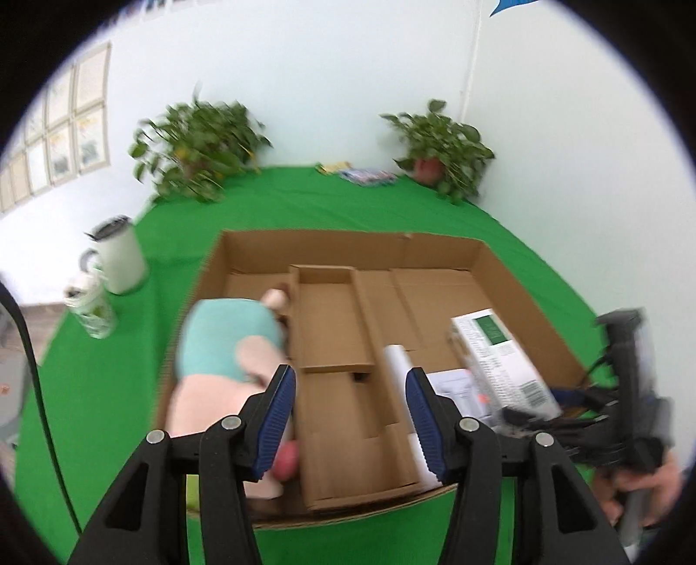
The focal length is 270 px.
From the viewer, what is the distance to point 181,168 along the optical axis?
685 millimetres

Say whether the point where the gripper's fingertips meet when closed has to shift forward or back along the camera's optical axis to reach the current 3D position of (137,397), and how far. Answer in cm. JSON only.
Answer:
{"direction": "forward", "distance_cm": 12.5}

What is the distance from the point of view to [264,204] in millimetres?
766

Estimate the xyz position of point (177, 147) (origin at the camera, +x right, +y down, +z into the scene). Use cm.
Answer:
(-58.9, -51.9, 65.4)

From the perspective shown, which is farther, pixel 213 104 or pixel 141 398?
pixel 213 104

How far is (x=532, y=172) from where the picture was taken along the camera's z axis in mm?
631

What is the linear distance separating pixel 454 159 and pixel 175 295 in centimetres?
103.1

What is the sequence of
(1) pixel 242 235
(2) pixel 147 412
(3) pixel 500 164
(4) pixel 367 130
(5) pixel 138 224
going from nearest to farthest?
(2) pixel 147 412
(1) pixel 242 235
(5) pixel 138 224
(3) pixel 500 164
(4) pixel 367 130

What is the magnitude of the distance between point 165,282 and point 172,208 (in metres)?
0.44

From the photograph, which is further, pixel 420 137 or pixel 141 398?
pixel 420 137

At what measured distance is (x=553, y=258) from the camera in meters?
0.61

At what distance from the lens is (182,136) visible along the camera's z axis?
66.9cm

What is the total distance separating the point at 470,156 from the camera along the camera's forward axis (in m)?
0.85

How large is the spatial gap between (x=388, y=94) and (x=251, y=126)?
612 millimetres

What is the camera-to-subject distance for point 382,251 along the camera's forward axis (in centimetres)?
44.7

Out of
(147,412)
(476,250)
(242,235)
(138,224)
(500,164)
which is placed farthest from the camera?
(500,164)

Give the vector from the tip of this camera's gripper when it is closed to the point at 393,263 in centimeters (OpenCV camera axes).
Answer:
(7.9, -9.8, 33.7)

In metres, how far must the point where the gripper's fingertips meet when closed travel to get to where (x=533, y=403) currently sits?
0.27

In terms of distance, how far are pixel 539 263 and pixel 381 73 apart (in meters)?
0.99

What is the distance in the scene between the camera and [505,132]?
696 millimetres

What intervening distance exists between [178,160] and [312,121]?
0.58 meters

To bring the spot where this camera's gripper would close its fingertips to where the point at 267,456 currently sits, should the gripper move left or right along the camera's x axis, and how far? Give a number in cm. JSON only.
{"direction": "left", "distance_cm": 2.5}

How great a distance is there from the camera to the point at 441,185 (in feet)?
3.07

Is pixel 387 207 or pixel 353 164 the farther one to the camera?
pixel 353 164

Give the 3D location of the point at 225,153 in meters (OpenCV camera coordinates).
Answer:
(-0.438, -0.516, 0.761)

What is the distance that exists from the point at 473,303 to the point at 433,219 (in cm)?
50.7

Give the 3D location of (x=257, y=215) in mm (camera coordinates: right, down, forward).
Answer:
(-263, -239, 703)
